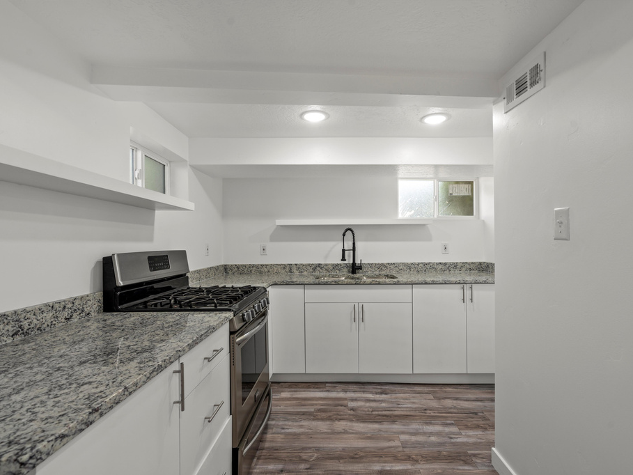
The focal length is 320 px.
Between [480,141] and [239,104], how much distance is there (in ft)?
6.68

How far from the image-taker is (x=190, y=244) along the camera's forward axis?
271 cm

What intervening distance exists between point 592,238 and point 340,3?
4.11ft

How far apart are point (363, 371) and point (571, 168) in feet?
7.24

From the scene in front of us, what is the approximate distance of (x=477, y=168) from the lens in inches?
114

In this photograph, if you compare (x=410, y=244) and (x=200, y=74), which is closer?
(x=200, y=74)

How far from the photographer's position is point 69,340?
120 centimetres

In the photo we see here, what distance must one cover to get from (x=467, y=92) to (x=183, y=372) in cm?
189

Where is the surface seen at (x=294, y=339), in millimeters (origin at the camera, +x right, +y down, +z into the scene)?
(-184, 893, 2823)

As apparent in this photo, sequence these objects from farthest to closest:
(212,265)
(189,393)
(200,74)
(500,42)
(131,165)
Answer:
(212,265), (131,165), (200,74), (500,42), (189,393)

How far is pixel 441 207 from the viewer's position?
3409 millimetres

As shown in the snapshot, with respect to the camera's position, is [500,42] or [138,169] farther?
[138,169]

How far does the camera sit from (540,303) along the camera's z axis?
1.36 meters

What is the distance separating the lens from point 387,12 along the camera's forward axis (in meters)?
1.25

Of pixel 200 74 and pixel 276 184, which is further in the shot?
pixel 276 184

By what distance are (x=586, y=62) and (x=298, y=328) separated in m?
2.49

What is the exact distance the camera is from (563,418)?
1.22 metres

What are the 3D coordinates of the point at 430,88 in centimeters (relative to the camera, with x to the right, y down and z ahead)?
(62, -80, 171)

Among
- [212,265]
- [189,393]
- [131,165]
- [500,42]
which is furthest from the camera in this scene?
[212,265]

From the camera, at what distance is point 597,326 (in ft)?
3.53

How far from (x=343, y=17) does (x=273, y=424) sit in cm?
235

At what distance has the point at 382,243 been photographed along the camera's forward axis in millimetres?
3373

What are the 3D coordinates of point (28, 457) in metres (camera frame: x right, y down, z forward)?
(-0.47, 0.36, 0.55)
